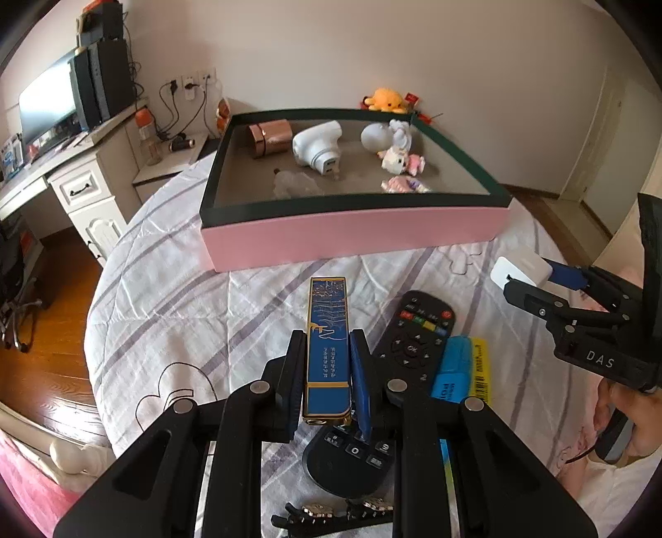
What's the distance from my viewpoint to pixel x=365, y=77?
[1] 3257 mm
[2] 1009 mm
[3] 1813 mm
[2]
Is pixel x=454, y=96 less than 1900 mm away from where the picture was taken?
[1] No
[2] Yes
[2]
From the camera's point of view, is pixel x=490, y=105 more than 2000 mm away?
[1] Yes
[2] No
[2]
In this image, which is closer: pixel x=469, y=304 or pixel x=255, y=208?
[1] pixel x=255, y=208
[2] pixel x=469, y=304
[1]
